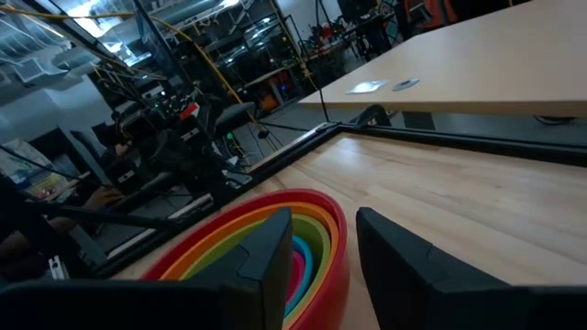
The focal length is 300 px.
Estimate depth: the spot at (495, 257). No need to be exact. 0.28 m.
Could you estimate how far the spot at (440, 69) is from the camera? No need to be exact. 0.81 m.
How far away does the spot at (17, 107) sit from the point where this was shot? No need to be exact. 3.74 m.
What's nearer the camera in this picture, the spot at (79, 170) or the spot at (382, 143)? The spot at (382, 143).
